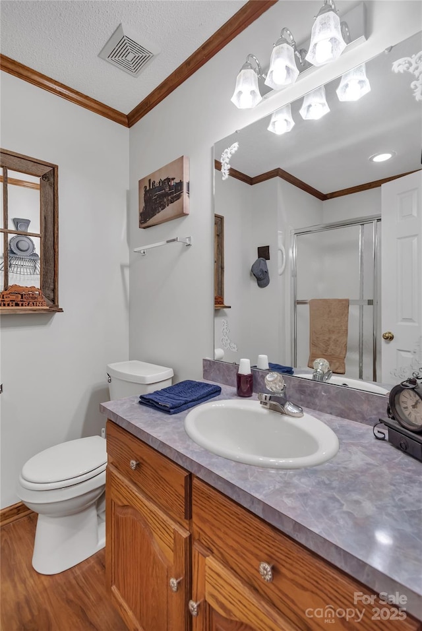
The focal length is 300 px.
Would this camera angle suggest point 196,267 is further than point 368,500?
Yes

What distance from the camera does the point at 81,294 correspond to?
6.38 ft

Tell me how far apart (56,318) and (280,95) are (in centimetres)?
165

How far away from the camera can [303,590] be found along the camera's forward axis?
52 centimetres

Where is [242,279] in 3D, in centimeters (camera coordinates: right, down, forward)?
(15, -17, 140)

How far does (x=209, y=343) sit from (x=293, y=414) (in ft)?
2.25

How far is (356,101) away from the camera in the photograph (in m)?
1.00

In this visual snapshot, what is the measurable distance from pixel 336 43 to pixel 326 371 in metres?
1.11

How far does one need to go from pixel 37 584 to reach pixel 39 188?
6.57ft

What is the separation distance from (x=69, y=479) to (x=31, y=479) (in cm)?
16

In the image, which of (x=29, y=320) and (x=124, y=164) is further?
(x=124, y=164)

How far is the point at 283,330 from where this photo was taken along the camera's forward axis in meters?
1.23

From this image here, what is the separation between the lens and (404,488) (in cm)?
60

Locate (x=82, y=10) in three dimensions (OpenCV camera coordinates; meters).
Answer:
(-0.58, -1.38, 1.36)

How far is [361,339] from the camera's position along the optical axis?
3.33ft

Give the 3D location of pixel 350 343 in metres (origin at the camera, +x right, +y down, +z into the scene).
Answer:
(0.48, 0.10, 1.04)

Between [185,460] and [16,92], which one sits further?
[16,92]

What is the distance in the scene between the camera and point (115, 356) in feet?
6.94

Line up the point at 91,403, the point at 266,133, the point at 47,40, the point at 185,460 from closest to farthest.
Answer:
the point at 185,460
the point at 266,133
the point at 47,40
the point at 91,403

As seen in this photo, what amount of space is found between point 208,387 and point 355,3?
1.45m

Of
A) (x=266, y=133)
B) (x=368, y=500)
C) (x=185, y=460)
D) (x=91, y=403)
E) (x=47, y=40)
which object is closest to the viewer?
(x=368, y=500)

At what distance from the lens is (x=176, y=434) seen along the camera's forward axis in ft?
2.86

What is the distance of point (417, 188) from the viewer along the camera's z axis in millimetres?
872
